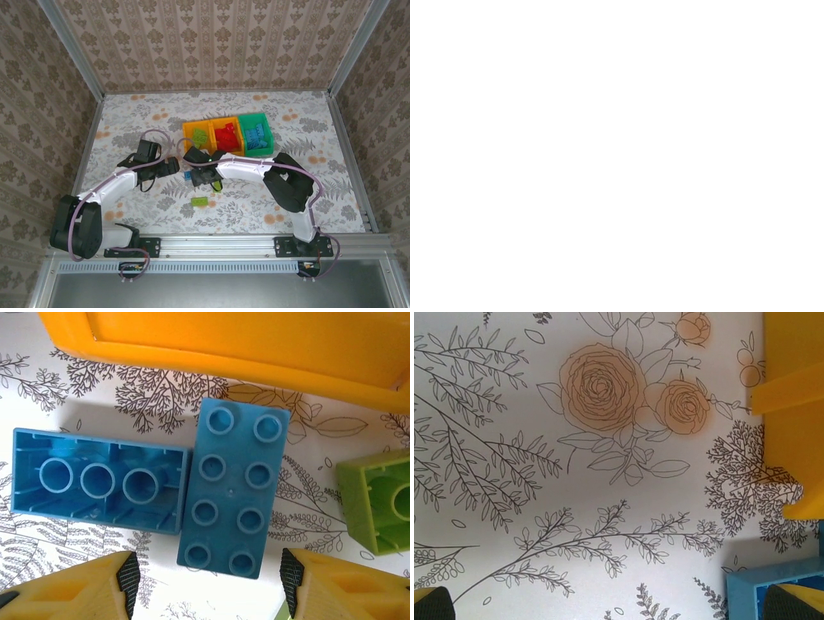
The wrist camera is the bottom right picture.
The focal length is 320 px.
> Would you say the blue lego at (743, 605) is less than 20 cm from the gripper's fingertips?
yes
